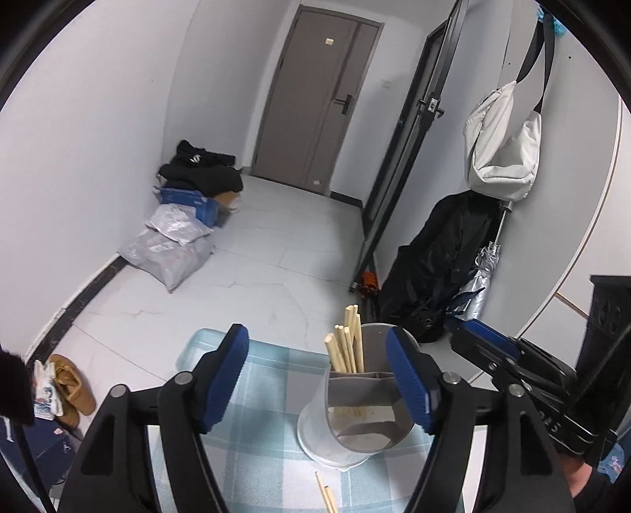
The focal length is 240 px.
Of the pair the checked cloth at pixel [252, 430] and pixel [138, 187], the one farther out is pixel [138, 187].
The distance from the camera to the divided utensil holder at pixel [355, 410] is 9.6 inches.
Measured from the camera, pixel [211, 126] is 53.9 inches away.
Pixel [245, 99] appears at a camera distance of 66.5 inches.
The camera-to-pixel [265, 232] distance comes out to 60.9 inches.
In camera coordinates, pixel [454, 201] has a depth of 20.4 inches.
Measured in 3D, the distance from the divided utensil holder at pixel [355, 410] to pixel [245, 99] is 90.1 inches.
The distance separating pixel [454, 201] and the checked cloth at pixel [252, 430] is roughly 24.7 inches.
